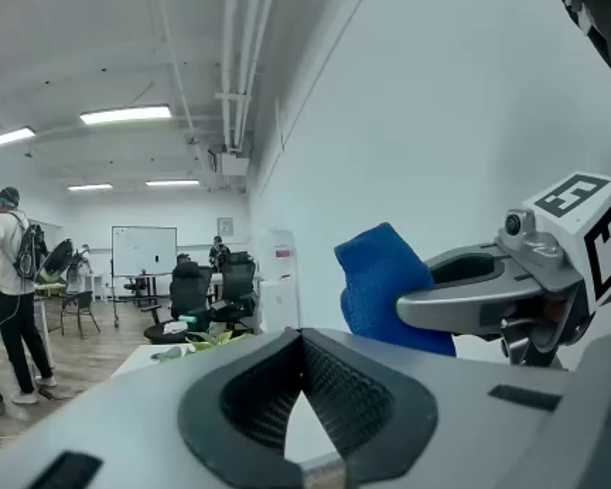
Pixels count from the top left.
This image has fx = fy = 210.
Of the two, the blue cloth located at x=382, y=289 and the point at x=242, y=277, which one is farther back? Tell me briefly.
Answer:
Looks like the point at x=242, y=277.
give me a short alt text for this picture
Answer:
a wrist-level view of two grippers in a white-walled workspace, with people, chairs and a whiteboard in the background.
how far is it the point at x=282, y=291 to the blue cloth located at x=382, y=289
Tell me briefly.
Answer:
About 164.1 cm, straight-line.
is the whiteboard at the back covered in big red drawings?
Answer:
no, the whiteboard looks mostly blank.
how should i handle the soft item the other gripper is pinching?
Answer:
keep a gentle but steady grip on it so it doesn't slip out or get snagged in the jaws.
Determine whether the point at x=456, y=286 is located at a distance greater than 30 cm from the camera. Yes or no?
Answer:
no
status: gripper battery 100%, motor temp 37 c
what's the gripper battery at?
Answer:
100%
